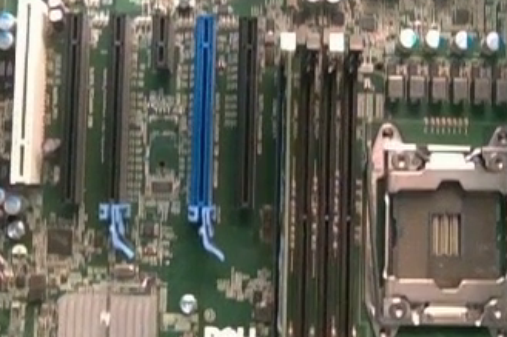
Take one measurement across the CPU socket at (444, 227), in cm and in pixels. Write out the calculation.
True size ~ 8.6 cm
Edge pixels: (444, 145), (444, 325)
Apparent size = 325 - 145 = 180 px
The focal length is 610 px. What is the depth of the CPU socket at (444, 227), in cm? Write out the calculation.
Depth = focal length * true size / apparent size = 610 * 8.6 / 180 = 29.1 cm
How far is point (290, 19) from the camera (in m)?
0.297
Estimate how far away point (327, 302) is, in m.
0.287
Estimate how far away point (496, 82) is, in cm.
29.0
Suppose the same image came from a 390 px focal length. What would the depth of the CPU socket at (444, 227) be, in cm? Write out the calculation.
Depth = focal length * true size / apparent size = 390 * 8.6 / 180 = 18.6 cm
